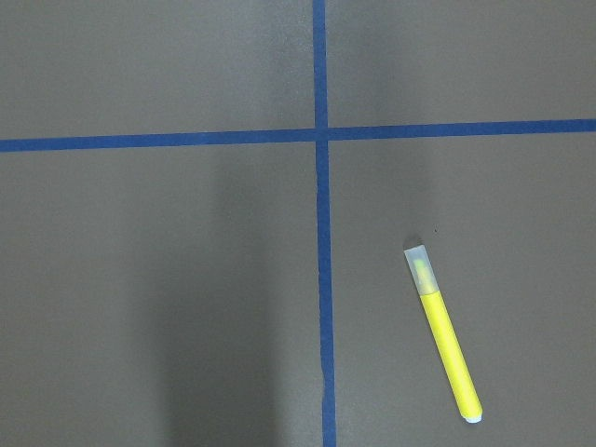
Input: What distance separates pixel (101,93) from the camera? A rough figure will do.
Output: approx. 349 millimetres
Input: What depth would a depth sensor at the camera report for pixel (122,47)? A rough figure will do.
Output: approx. 350 millimetres
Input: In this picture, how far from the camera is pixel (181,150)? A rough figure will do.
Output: approx. 344 millimetres
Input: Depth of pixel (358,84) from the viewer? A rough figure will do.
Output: approx. 341 millimetres
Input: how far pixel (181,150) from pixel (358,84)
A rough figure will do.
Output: approx. 151 millimetres
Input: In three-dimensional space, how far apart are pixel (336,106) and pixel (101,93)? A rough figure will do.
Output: approx. 191 millimetres
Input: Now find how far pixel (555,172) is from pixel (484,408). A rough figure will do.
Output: approx. 189 millimetres
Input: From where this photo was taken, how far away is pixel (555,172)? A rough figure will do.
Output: approx. 332 millimetres
